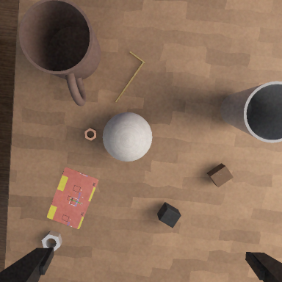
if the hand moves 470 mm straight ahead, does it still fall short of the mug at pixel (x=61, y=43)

No.

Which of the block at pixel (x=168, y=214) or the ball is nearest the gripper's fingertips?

The ball, it's closer.

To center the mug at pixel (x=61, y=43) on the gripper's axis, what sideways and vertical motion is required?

Shift it 107 mm to the left and 154 mm up.

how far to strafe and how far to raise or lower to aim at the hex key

That's 7 mm to the left and 109 mm up.

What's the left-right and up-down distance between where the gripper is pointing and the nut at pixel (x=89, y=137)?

Just 70 mm to the left and 23 mm up.

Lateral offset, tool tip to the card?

About 98 mm to the left.

